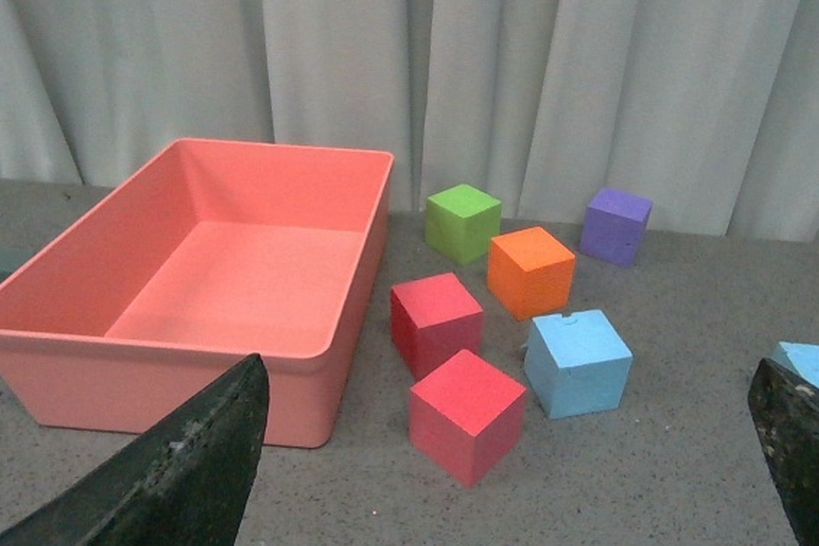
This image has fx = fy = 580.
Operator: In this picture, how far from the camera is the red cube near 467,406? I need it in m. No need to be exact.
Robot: 0.39 m
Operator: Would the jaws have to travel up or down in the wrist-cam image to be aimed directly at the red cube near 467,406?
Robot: Down
